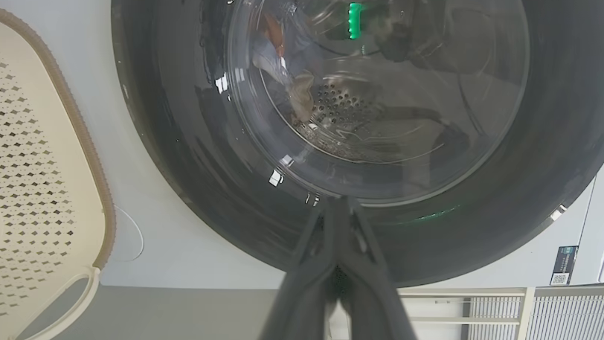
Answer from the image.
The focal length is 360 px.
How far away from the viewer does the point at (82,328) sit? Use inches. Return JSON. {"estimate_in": 24.1}
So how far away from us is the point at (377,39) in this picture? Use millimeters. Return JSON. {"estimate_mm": 367}
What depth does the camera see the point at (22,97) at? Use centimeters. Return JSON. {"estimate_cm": 42.5}
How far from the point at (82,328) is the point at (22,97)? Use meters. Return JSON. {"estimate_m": 0.382}
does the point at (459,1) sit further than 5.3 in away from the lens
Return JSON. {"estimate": true}
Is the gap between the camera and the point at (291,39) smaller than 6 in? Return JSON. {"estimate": false}
